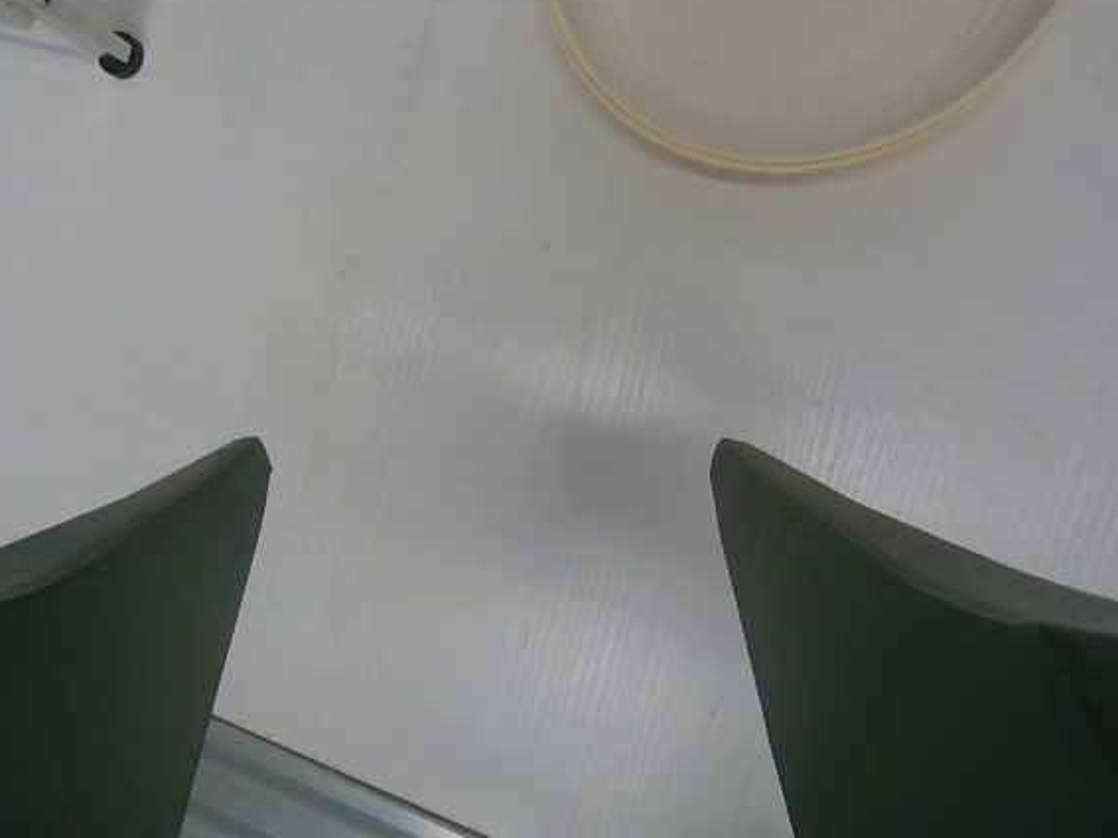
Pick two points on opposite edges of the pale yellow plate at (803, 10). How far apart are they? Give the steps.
Actual size ≈ 17.7 cm
Edge pixels: (557, 33), (1032, 33)
Size in the image = 1032 - 557 = 475 px
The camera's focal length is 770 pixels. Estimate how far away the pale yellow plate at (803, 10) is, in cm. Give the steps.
Distance from the camera = focal length · actual size / size in the image = 770 · 17.7 / 475 = 28.7 cm
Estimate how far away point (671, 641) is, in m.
0.323
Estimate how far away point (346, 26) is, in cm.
37.5
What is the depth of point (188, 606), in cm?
11.5
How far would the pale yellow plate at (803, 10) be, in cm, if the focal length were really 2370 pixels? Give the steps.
Distance from the camera = focal length · actual size / size in the image = 2370 · 17.7 / 475 = 88.3 cm
